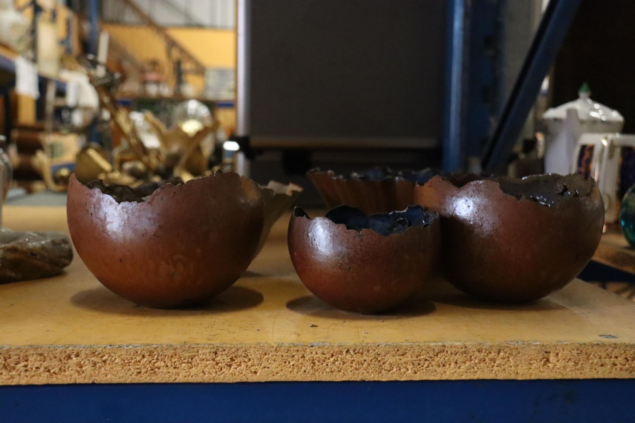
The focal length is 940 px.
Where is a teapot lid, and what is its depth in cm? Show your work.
Position in the image: (585, 109)
Edge pixels: (545, 111), (619, 112)
Size in the image = √((619 - 545)² + (112 - 111)²) = 74 px
Real size ≈ 8.7 cm
Depth = focal length × real size / size in the image = 940 × 8.7 / 74 = 110.5 cm
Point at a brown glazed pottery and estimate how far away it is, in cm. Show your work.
Position in the image: (167, 236)
Edge pixels: (72, 240), (261, 233)
Size in the image = √((261 - 72)² + (240 - 233)²) = 189 px
Real size ≈ 12.9 cm
Depth = focal length × real size / size in the image = 940 × 12.9 / 189 = 64.2 cm
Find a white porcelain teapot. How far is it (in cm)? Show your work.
Position in the image: (574, 127)
Edge pixels: (545, 157), (601, 104)
Size in the image = √((601 - 545)² + (157 - 104)²) = 77 px
Real size ≈ 9.1 cm
Depth = focal length × real size / size in the image = 940 × 9.1 / 77 = 111.1 cm
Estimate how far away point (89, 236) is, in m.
0.654
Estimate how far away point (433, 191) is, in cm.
68.4
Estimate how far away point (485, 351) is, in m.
0.595
